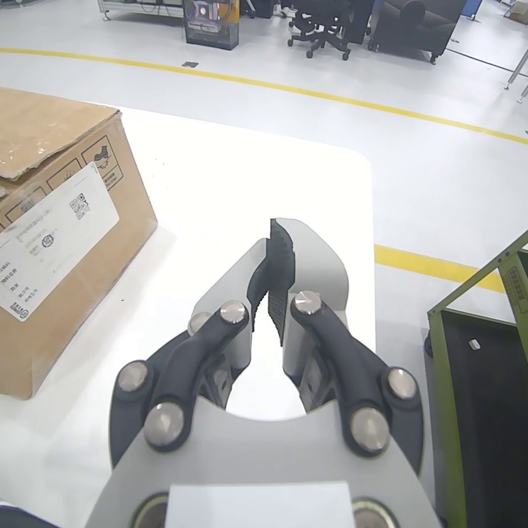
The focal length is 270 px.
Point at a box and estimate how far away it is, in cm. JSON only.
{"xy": [37, 209], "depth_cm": 20.6}
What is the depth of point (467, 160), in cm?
175.4
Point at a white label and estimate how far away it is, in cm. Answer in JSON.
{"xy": [19, 268], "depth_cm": 20.3}
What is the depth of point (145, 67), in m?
2.160
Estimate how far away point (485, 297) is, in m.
1.119
